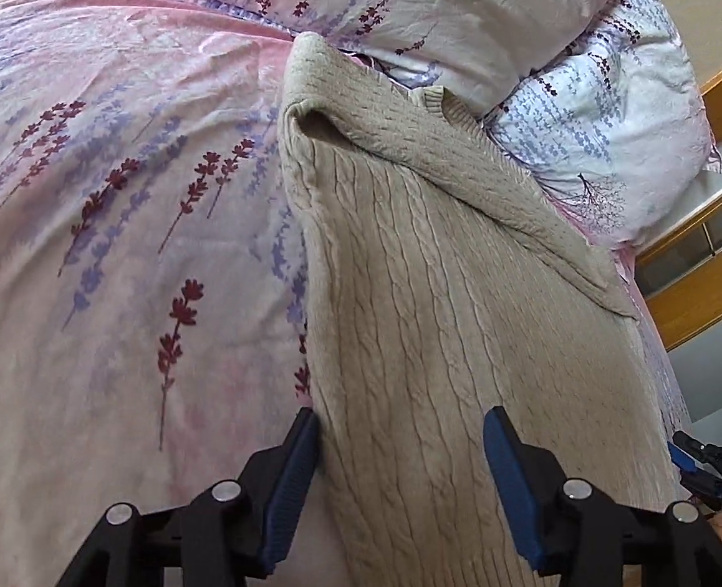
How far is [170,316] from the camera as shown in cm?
12.0

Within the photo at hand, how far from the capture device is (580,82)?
37.7cm

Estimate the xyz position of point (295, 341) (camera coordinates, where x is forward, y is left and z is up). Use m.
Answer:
(0.143, 0.025, -0.018)

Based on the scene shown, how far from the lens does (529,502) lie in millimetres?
68

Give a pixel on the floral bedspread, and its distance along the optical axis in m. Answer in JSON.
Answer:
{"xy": [95, 229], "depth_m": 0.117}

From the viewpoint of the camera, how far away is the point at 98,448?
0.083 metres

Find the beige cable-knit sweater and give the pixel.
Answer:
[438,316]

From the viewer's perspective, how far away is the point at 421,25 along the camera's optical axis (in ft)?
1.006

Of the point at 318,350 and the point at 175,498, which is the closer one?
the point at 175,498

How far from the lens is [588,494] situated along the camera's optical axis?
0.064m

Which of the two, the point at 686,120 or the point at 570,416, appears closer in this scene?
the point at 570,416

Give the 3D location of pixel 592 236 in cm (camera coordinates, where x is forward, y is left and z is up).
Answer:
(54.3, -37.5, 10.2)

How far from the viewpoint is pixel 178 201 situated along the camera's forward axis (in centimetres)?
14.6

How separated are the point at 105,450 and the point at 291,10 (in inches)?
14.48

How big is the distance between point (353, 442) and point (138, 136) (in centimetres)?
16.5

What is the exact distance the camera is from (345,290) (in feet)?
0.519

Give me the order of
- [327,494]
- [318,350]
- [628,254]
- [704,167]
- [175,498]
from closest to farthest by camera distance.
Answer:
[175,498] → [327,494] → [318,350] → [704,167] → [628,254]

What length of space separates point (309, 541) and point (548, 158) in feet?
1.684

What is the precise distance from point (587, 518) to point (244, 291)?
0.132 m
